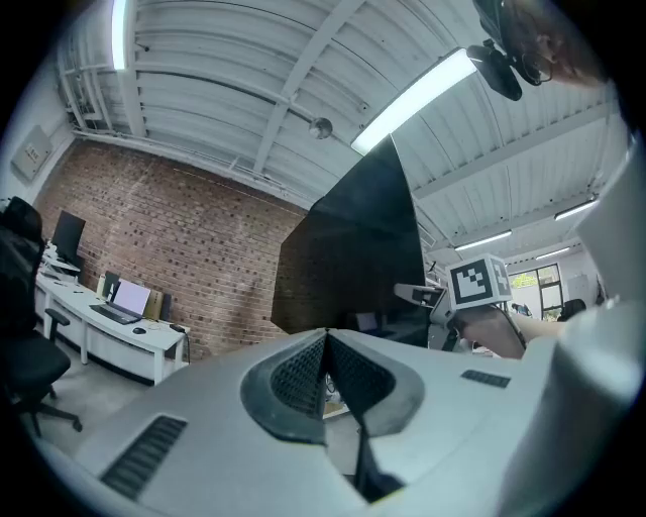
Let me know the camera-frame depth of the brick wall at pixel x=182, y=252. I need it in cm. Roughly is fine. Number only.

125

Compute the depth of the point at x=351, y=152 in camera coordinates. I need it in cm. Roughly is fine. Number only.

159

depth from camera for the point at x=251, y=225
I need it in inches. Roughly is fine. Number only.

68

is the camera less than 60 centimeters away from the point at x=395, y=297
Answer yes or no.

Yes.

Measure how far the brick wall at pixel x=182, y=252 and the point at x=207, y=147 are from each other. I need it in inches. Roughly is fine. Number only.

59

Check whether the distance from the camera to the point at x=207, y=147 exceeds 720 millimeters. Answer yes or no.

Yes.

